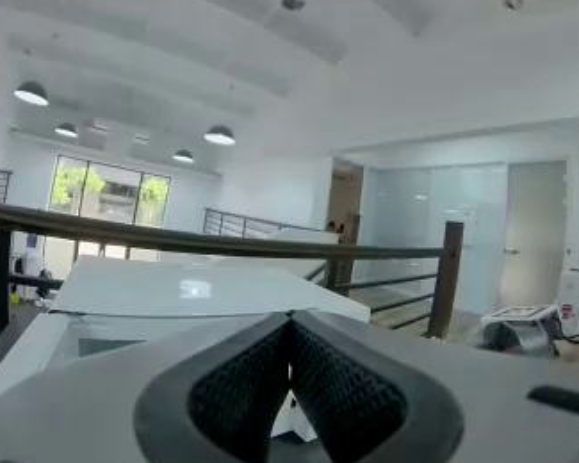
(1) Depth reading at pixel (260, 180), in cm? Roughly is fine. Leave out the unit.
Solution: 655
(2) How far does the camera sit from pixel (453, 114), in cm? Roughly is fine. Leave out the unit.
Solution: 264
(3) Could you work out the distance between pixel (171, 212) and pixel (260, 180), in cm? Roughly is fine. Leave out the unit.
Solution: 282
